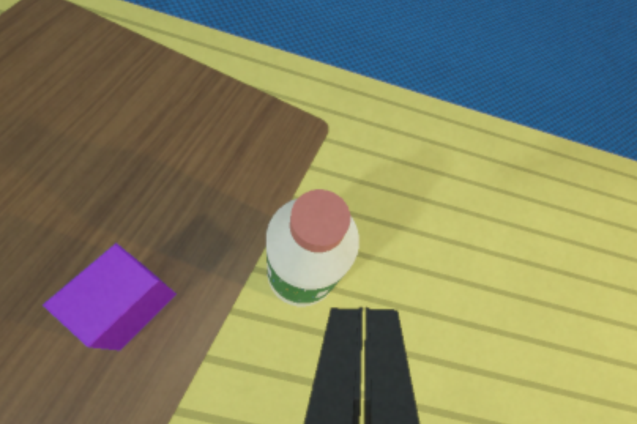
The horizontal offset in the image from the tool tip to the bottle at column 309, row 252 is 2.9 centimetres left.
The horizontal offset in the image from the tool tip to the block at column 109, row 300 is 14.4 centimetres left.
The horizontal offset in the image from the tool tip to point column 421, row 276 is 4.6 centimetres right.
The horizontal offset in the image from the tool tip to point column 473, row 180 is 10.4 centimetres right.
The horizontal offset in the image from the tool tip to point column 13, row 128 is 27.4 centimetres left.
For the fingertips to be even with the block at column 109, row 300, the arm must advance 8.5 centimetres.
